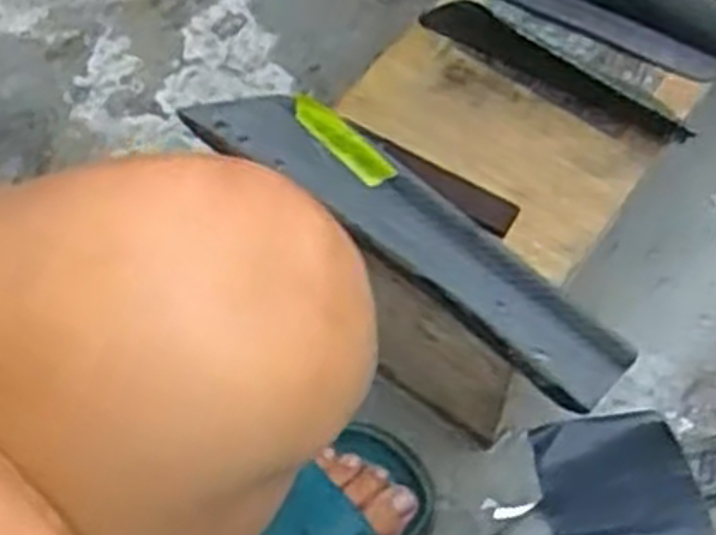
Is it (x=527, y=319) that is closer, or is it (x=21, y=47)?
(x=527, y=319)

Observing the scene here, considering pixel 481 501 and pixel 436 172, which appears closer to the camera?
pixel 436 172

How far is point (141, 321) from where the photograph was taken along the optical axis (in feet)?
0.952

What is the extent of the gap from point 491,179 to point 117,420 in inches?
15.38

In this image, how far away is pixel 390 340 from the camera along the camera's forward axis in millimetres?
735

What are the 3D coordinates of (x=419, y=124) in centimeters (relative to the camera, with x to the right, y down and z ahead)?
(3.8, -8.7, 67.7)

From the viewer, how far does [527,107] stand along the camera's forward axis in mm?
680

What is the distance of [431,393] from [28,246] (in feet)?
1.589

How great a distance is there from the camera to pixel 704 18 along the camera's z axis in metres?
0.683

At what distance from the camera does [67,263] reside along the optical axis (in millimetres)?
293

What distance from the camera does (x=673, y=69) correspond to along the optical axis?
698mm

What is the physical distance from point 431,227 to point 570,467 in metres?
0.163

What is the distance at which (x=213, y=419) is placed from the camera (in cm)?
30.0

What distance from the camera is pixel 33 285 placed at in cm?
29.4

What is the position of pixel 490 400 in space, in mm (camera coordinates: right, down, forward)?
(84, 84, 714)

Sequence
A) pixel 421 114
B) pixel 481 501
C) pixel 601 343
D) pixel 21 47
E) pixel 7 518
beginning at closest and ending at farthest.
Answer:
pixel 7 518 < pixel 601 343 < pixel 421 114 < pixel 481 501 < pixel 21 47

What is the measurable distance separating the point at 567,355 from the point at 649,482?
96 millimetres

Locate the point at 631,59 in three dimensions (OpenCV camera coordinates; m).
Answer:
(0.170, -0.130, 0.682)

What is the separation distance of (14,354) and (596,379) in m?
0.360

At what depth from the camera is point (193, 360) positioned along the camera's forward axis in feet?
0.963

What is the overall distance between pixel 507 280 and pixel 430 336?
101 millimetres

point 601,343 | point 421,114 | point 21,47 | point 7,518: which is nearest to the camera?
point 7,518
